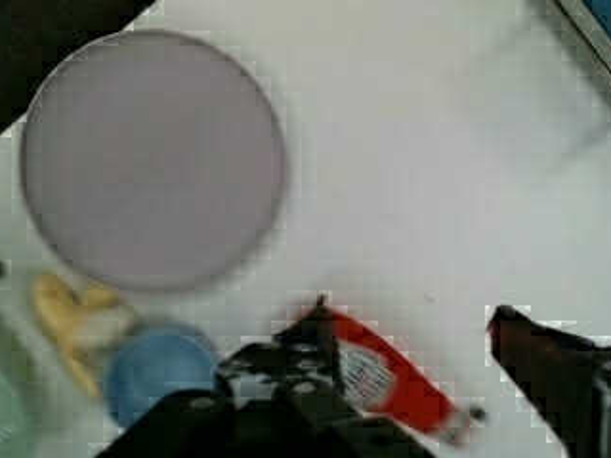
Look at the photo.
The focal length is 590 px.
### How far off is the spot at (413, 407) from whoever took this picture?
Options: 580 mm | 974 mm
580 mm

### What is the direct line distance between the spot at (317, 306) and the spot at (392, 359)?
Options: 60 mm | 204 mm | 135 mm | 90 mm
90 mm

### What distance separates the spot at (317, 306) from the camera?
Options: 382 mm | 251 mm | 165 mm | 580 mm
580 mm

